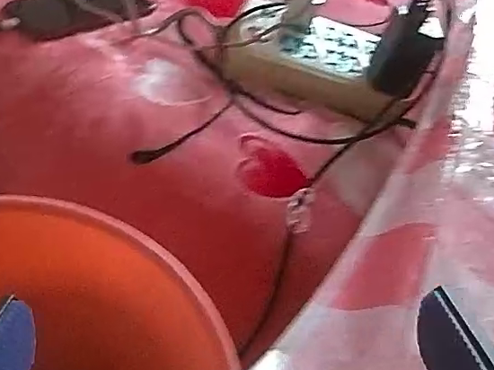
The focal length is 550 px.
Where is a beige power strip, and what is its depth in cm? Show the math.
Location: (320, 65)
Endpoints: (227, 37), (365, 75)
Span in the image = sqrt((365 - 227)**2 + (75 - 37)**2) = 143 px
Real span ~ 12.3 cm
Distance from the camera = focal length * real span / span in the image = 550 * 12.3 / 143 = 47.3 cm
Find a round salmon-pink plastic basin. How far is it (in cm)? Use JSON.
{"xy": [135, 348], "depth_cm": 31.2}
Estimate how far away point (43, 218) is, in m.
0.278
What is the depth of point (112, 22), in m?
0.476
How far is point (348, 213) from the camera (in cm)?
35.6
